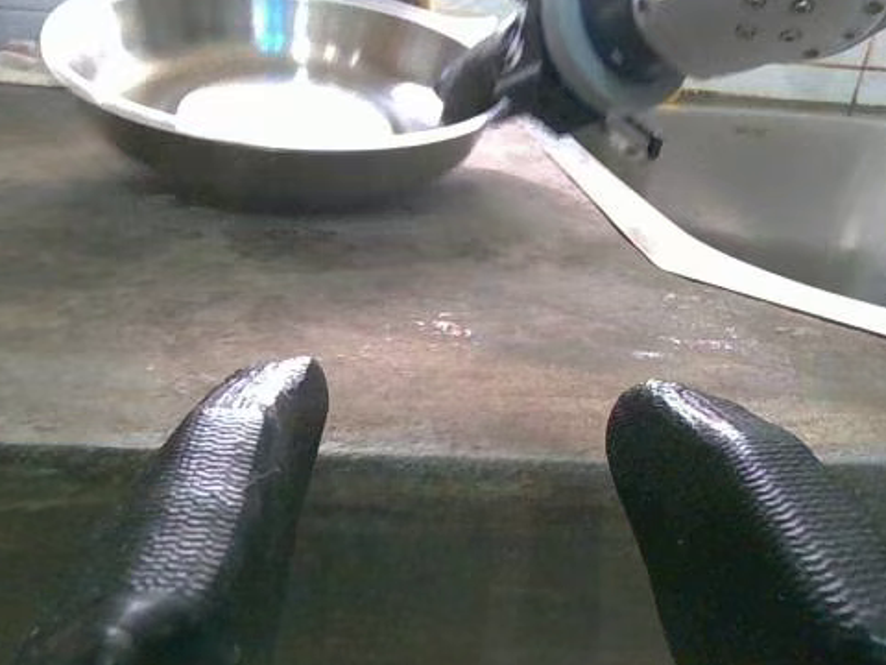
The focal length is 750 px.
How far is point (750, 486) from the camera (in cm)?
7.2
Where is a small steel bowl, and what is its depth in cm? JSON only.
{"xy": [266, 93], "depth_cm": 34.0}
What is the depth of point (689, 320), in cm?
21.0
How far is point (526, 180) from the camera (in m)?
0.345
